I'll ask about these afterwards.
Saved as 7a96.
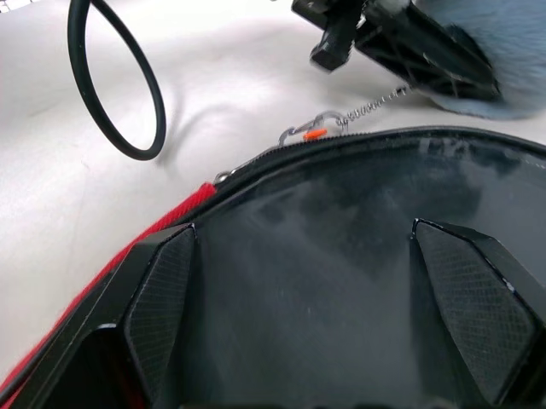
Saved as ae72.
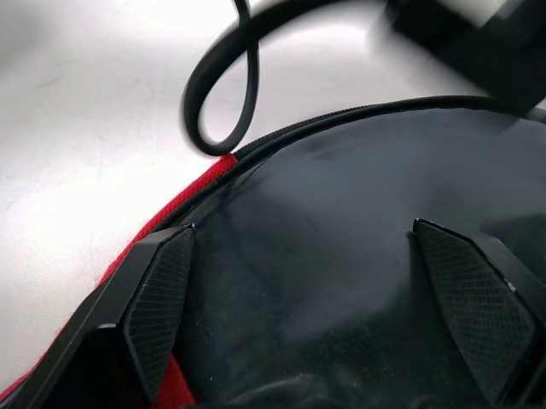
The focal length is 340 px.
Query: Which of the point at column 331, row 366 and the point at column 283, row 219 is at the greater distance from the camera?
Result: point at column 283, row 219
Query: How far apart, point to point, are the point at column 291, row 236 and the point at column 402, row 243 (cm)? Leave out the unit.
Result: 3.4
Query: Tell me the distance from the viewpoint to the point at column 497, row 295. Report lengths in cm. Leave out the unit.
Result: 6.8
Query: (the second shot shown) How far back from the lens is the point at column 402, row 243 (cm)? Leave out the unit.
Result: 10.4
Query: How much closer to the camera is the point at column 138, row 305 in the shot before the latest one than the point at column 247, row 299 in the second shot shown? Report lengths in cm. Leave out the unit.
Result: 3.2
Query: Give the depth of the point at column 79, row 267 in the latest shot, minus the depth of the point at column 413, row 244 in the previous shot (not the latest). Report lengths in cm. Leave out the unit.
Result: 2.2
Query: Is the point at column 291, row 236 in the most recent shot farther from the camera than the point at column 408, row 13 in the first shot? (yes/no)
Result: No.
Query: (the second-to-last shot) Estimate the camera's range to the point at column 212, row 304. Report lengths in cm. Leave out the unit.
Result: 9.4
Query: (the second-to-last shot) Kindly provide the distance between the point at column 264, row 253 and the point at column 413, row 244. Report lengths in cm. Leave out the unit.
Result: 4.6
